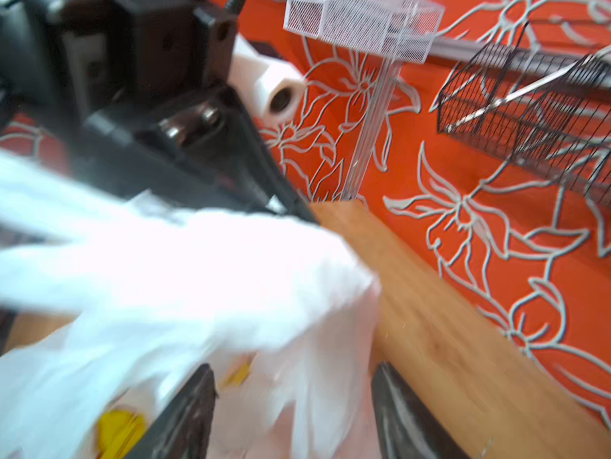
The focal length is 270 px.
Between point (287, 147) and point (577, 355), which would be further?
point (287, 147)

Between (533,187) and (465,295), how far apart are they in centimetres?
23.0

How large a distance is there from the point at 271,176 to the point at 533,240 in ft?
1.773

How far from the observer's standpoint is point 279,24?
531 mm

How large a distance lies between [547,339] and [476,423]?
8.63 inches

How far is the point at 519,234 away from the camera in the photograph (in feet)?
1.617

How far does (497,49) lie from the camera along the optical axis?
483 mm

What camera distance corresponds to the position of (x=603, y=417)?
42.2 centimetres

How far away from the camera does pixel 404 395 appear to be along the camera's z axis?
77 millimetres

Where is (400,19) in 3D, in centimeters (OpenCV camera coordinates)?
(17.2, -35.5, 48.7)

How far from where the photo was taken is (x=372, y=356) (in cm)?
40.6

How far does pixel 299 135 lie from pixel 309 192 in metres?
0.170

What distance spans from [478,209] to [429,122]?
21.1 cm

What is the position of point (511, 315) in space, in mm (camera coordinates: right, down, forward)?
(375, 147, 511)

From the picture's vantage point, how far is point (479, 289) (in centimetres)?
55.5

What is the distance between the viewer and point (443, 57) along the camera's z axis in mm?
578

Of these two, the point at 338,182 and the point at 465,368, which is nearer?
the point at 465,368

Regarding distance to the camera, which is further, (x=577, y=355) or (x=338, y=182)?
(x=338, y=182)

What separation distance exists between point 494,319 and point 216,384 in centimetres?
60.6

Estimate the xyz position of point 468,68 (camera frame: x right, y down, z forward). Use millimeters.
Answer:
(318, -292, 530)

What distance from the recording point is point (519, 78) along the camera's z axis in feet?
1.501

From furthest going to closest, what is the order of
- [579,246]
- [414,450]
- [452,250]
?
[452,250] > [579,246] > [414,450]

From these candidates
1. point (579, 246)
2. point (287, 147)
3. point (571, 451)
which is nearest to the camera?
point (571, 451)
